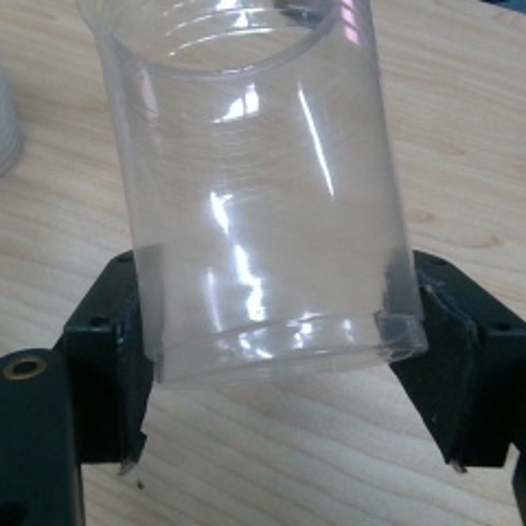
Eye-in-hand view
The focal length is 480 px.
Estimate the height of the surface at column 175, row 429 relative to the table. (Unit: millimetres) 0 millimeters.
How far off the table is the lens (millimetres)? 173 millimeters.
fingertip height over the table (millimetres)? 78 millimeters.
